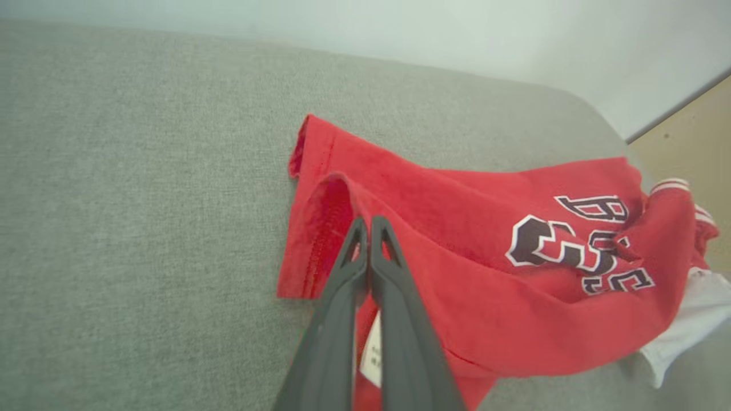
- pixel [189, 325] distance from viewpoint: 13 centimetres
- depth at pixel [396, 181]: 19 centimetres
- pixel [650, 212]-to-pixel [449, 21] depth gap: 23 centimetres
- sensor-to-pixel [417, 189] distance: 19 centimetres
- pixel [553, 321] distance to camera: 16 centimetres
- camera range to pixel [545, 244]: 18 centimetres
